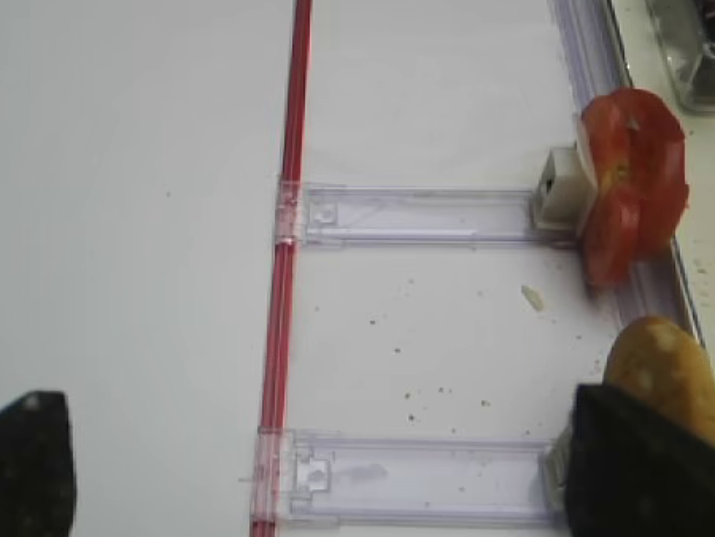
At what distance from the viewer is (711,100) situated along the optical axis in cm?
44.7

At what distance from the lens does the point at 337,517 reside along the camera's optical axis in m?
0.33

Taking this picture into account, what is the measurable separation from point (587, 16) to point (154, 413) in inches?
13.92

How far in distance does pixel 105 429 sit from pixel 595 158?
25.5 centimetres

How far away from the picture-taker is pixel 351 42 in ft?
1.58

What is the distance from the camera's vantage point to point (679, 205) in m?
0.34

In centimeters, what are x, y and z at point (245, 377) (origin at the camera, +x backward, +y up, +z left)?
(-35.9, -5.1, 5.2)

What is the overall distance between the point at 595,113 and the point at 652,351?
0.470 feet

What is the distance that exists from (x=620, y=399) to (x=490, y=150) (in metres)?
0.34

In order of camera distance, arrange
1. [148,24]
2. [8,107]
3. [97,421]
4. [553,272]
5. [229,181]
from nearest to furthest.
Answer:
1. [97,421]
2. [553,272]
3. [229,181]
4. [8,107]
5. [148,24]

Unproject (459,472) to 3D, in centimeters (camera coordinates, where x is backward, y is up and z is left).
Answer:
(-33.5, -8.7, -4.3)

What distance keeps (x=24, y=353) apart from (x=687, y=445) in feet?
1.09

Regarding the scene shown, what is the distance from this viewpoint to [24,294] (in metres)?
0.38

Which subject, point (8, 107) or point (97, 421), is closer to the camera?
point (97, 421)

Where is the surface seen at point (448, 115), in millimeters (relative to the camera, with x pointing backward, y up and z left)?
(-448, 88, -52)

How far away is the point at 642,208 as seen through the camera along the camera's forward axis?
34.5 centimetres

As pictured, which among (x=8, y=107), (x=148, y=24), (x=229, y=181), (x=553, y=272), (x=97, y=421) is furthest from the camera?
(x=148, y=24)

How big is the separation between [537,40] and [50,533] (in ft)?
1.44

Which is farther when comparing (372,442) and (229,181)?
(229,181)

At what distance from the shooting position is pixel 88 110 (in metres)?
0.45

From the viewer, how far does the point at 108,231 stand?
40.3 centimetres

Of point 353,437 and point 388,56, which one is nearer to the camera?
point 353,437

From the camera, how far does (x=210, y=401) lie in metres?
0.35
